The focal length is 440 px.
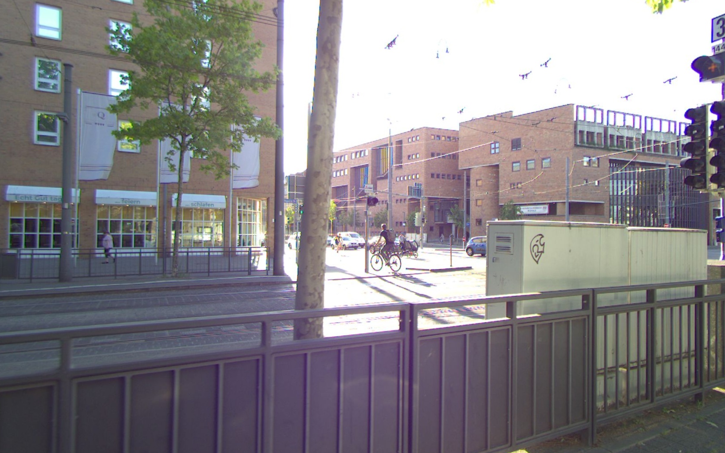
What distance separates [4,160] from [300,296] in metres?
21.6

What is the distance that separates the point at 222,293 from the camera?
10.6 metres

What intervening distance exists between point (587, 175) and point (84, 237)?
6391 cm

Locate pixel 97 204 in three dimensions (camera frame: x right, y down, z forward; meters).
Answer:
(-15.03, -1.20, 24.94)

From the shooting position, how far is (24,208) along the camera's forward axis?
921 inches

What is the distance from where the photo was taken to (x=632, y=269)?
3508 mm

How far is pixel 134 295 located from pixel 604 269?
32.5 feet

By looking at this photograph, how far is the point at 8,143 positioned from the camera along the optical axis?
74.8 ft

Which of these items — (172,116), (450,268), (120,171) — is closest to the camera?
(172,116)

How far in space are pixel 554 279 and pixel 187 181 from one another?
26913 mm

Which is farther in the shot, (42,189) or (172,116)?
(42,189)

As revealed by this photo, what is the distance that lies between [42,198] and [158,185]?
5.67 m

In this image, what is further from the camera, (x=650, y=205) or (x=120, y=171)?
(x=650, y=205)

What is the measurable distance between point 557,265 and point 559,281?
4.6 inches

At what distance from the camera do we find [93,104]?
20.7m

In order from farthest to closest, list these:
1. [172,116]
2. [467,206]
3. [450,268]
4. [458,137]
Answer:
[458,137], [467,206], [450,268], [172,116]

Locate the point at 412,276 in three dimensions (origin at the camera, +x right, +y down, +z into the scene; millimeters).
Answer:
(1706, 1619, 14763)

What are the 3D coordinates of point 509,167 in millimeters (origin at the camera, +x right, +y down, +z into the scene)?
(24026, -9368, 71013)

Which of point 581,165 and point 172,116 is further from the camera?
point 581,165

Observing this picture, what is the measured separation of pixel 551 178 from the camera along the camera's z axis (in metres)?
65.3

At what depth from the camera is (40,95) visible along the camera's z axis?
2345cm

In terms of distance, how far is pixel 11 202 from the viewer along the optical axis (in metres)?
23.1

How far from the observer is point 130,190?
25254 millimetres
